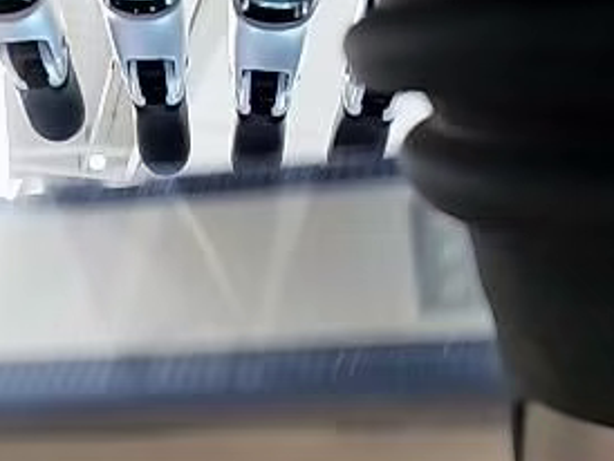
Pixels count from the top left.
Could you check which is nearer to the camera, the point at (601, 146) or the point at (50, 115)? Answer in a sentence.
That's the point at (601, 146).
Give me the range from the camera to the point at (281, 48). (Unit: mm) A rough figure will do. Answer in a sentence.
Its depth is about 155 millimetres.
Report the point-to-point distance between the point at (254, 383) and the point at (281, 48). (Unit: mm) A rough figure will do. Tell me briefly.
Looks like 84 millimetres.
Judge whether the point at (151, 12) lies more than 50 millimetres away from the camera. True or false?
True.
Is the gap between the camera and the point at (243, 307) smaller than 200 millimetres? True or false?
True.
